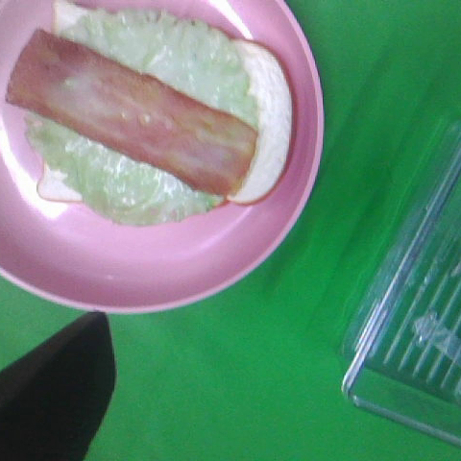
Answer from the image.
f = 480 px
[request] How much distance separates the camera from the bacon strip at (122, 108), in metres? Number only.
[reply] 0.254
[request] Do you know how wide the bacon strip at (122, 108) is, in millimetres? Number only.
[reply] 43
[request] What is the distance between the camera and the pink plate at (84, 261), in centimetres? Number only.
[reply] 27.6
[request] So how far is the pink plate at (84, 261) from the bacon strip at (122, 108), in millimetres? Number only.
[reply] 91
